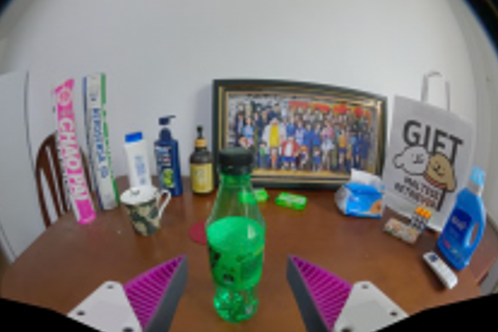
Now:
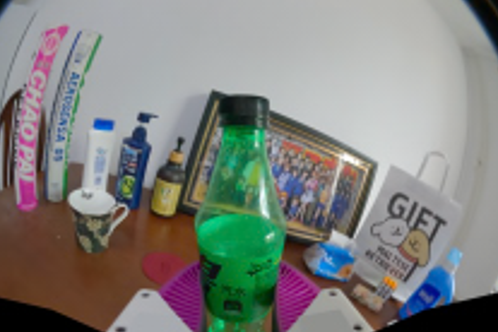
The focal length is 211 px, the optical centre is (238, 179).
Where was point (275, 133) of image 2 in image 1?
[280, 97]
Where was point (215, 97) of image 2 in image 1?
[218, 84]
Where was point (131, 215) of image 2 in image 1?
[176, 199]
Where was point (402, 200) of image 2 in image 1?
[415, 127]
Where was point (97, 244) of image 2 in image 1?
[150, 226]
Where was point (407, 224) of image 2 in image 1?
[426, 150]
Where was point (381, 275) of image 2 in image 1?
[413, 206]
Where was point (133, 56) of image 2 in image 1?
[139, 74]
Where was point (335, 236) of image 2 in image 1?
[357, 175]
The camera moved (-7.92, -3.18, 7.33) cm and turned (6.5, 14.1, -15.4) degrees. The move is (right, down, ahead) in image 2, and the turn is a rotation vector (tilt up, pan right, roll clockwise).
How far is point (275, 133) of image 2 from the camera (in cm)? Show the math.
Same point in image 1: (280, 97)
Lens distortion: too large to triangulate
Depth ≈ 60.1 cm
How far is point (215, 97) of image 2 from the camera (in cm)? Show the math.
Same point in image 1: (218, 84)
Lens distortion: too large to triangulate
Depth ≈ 54.2 cm
